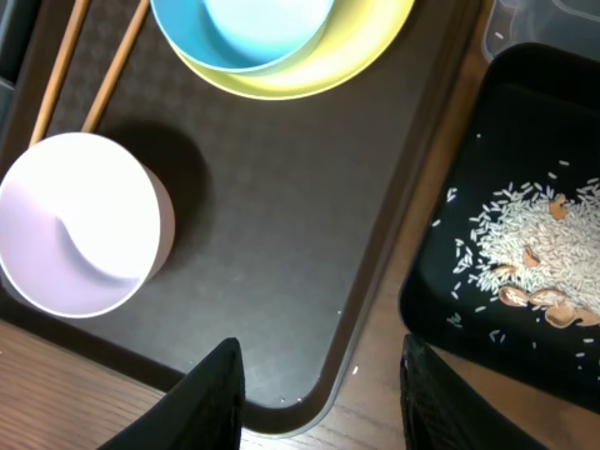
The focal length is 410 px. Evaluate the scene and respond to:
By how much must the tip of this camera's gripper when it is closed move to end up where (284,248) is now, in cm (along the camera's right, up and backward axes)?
(-1.4, 1.8, -19.7)

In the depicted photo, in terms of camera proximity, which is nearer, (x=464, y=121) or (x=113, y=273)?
(x=464, y=121)

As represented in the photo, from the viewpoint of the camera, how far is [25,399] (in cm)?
33.0

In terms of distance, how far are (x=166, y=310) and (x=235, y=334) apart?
5.6cm

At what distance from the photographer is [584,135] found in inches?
10.18

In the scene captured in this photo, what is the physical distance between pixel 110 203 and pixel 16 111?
102 millimetres

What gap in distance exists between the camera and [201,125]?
0.301 metres

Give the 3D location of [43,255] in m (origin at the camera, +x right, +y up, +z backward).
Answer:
(-0.186, -0.022, -0.300)

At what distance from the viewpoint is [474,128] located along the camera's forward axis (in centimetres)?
27.0

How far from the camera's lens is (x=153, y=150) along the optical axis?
308mm

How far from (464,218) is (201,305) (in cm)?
19.7

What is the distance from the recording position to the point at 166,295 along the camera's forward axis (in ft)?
1.008

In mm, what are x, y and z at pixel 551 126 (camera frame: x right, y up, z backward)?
(168, 65, -262)

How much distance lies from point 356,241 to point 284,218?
0.178 feet

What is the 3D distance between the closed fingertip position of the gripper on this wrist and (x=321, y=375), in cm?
20.6

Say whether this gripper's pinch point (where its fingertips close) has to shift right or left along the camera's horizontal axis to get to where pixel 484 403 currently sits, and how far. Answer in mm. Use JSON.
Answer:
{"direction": "right", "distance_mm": 26}

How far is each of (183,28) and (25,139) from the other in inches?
6.15

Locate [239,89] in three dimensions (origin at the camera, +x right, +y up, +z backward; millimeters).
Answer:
(-41, 93, -278)

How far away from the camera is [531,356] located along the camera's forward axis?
0.266 metres

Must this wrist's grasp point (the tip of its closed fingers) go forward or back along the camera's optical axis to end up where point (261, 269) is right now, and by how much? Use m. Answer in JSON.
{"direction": "forward", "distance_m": 0.200}

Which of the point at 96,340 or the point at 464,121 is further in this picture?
the point at 96,340

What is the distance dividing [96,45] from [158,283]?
188 mm

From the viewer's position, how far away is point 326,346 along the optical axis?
287 millimetres

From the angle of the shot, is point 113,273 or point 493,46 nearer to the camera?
point 493,46

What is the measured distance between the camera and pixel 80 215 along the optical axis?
316 millimetres
